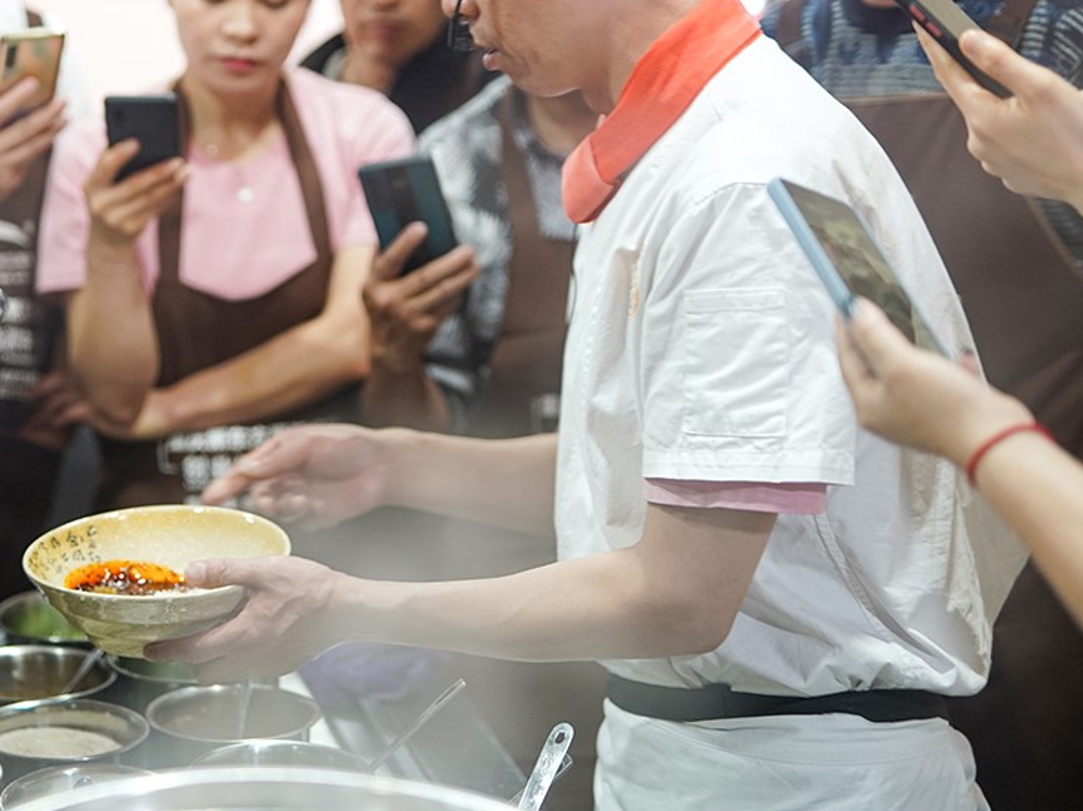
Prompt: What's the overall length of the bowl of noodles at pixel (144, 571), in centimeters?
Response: Around 17 cm.

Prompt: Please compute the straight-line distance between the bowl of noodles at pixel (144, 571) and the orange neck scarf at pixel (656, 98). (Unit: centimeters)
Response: Around 46 cm.

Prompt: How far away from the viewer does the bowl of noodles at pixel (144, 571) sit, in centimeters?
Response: Around 160 cm.

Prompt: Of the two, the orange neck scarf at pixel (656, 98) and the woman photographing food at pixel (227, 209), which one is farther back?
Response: The woman photographing food.

